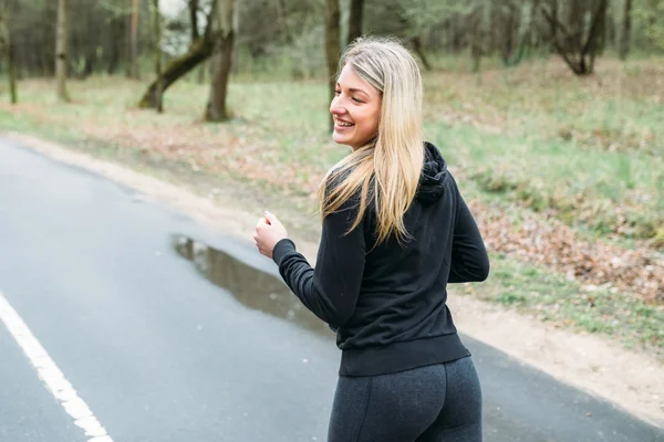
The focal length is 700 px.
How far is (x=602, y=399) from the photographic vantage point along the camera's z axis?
491 centimetres

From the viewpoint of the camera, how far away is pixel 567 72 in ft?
89.5

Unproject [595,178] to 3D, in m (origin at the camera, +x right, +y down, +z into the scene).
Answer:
(4.23, -0.68, 11.26)

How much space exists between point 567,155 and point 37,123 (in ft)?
56.7

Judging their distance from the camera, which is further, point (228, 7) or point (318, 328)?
point (228, 7)

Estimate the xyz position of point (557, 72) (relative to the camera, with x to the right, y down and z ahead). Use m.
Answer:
(8.87, -5.86, 27.67)

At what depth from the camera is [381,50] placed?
2.10m

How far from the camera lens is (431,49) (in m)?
47.8

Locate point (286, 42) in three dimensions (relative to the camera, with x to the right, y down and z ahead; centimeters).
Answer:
(-263, -1024, 4025)

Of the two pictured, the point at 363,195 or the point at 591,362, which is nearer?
the point at 363,195

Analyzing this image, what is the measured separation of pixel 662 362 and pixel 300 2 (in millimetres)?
35920

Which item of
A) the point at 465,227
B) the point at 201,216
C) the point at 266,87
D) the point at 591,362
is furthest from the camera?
the point at 266,87

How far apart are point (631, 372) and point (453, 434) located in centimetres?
371

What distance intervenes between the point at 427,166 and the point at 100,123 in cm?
2192

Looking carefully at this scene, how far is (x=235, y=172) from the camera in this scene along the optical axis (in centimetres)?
1366

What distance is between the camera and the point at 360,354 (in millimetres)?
2109

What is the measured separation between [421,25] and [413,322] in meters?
29.5

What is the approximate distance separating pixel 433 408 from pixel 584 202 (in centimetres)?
875

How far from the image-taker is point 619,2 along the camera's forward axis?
47.8 m

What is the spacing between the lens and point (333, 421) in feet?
7.18

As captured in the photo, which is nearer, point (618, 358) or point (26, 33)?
point (618, 358)

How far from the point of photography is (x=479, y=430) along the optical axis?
2.22 meters

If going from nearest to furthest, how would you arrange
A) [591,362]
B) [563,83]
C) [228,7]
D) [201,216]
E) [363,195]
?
[363,195]
[591,362]
[201,216]
[228,7]
[563,83]
